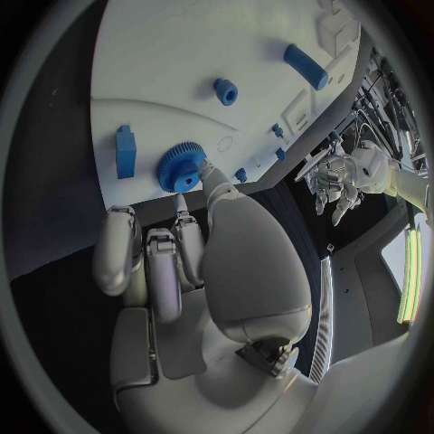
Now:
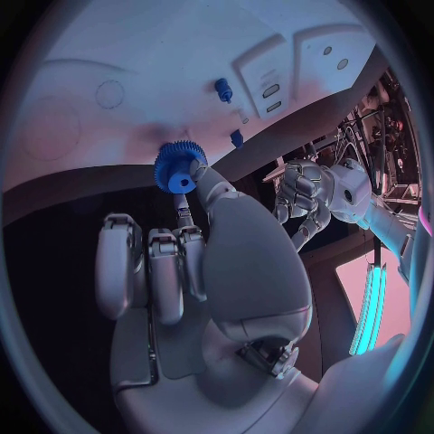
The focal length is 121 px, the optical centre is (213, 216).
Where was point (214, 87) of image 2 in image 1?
[271, 129]
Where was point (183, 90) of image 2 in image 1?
[257, 136]
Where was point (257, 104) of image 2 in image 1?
[293, 130]
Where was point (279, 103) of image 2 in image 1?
[306, 122]
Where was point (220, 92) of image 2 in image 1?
[276, 133]
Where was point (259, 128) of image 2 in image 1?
[293, 141]
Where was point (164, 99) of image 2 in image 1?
[247, 143]
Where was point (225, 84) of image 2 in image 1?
[278, 127]
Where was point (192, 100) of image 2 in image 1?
[260, 140]
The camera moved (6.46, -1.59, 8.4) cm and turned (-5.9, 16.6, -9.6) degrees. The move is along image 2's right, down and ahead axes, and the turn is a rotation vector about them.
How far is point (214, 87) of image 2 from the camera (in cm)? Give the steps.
Match in image 1: (271, 129)
Lens distortion: too large to triangulate
Depth by eye ≈ 9.6 cm
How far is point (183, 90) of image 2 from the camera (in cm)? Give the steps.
Match in image 1: (257, 136)
Lens distortion: too large to triangulate
Depth by eye ≈ 8.7 cm
